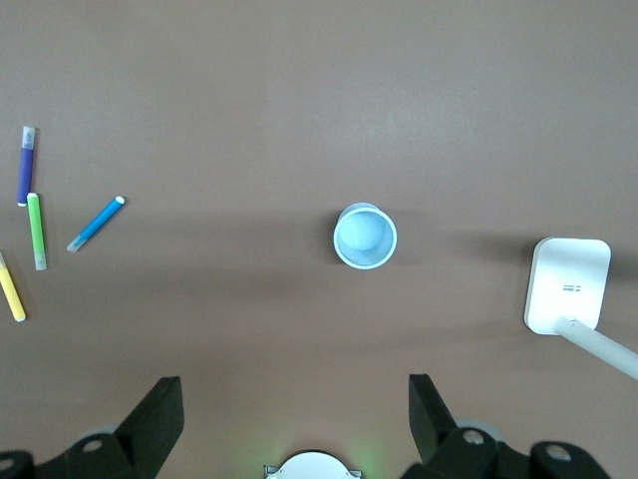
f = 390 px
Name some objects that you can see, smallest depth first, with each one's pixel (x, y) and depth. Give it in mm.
purple marker: [28, 138], 622 mm
green marker: [33, 202], 637 mm
blue marker: [112, 209], 641 mm
white desk lamp: [568, 276], 641 mm
light blue cup: [365, 238], 645 mm
yellow marker: [6, 281], 668 mm

